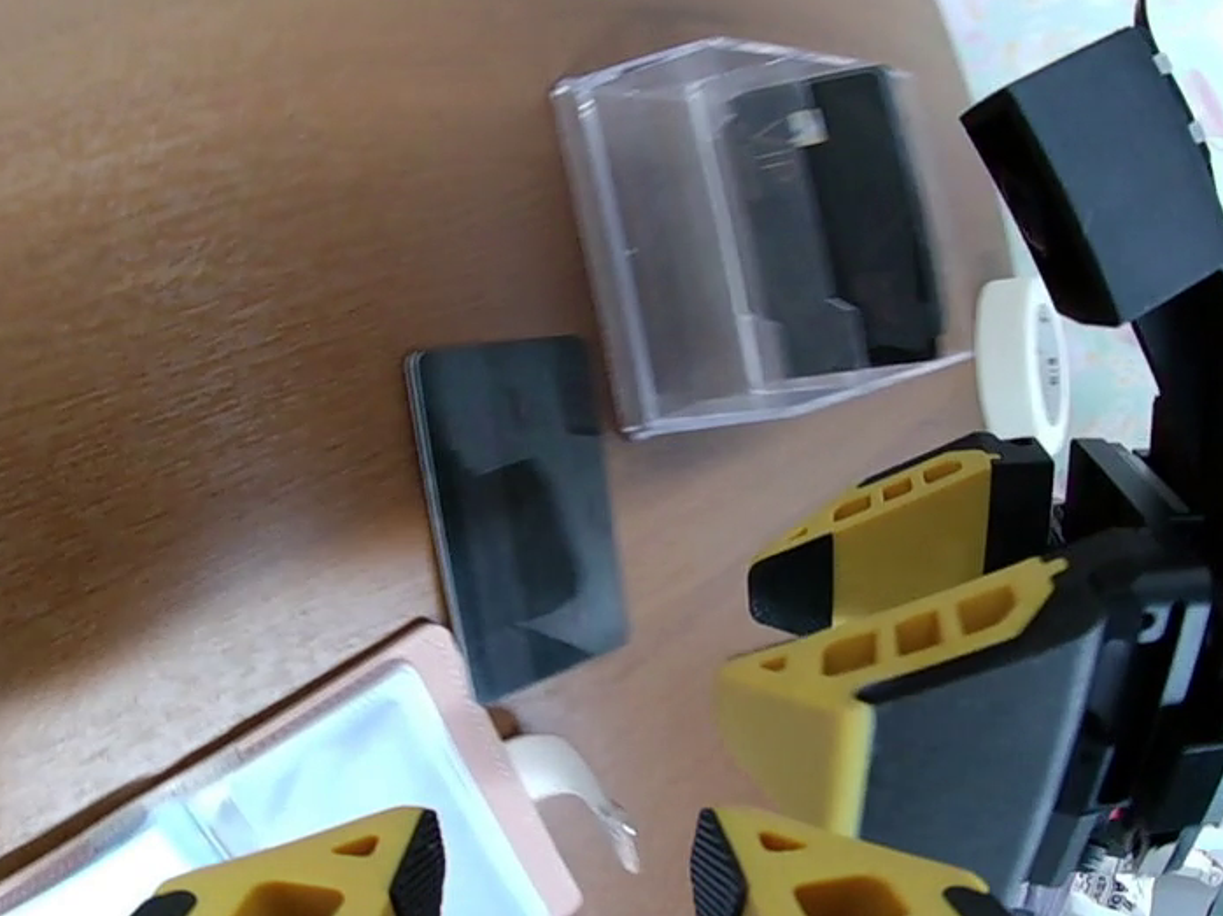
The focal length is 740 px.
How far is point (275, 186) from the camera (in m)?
0.14
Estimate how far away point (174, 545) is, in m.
0.13
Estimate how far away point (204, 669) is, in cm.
13.3
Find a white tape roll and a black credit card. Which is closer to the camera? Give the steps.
White tape roll: pixel (1022, 359), depth: about 36.5 cm
Black credit card: pixel (501, 412), depth: about 17.8 cm
Compare the depths: 17.8 < 36.5
Answer: black credit card
